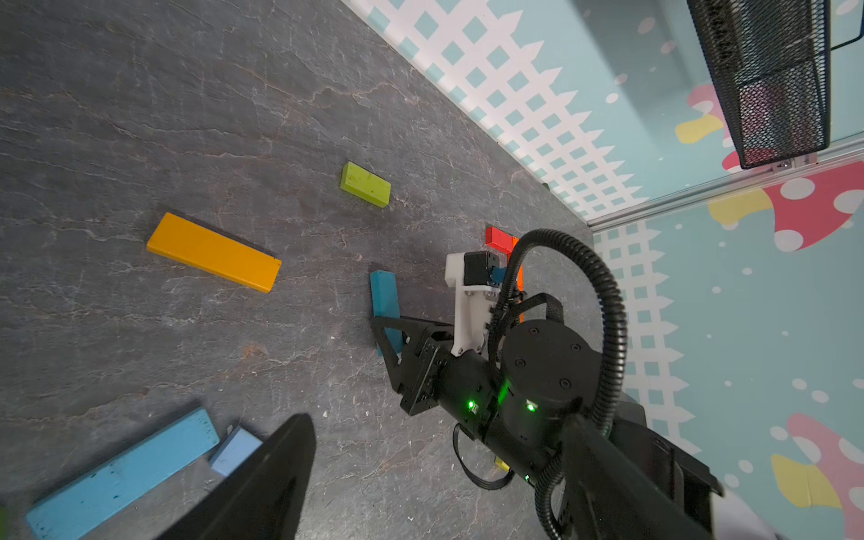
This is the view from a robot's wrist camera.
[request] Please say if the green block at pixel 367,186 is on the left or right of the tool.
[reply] Left.
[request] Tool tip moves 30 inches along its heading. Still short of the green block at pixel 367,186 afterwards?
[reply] No.
